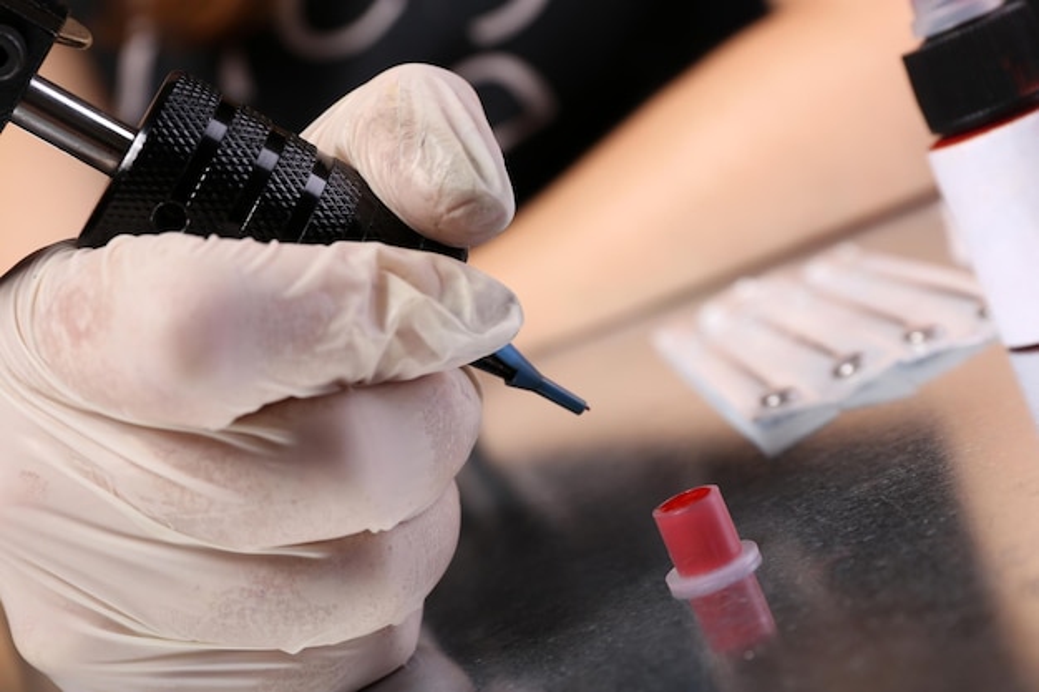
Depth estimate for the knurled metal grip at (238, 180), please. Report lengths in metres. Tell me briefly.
The knurled metal grip at (238, 180) lies at roughly 0.234 m from the camera.

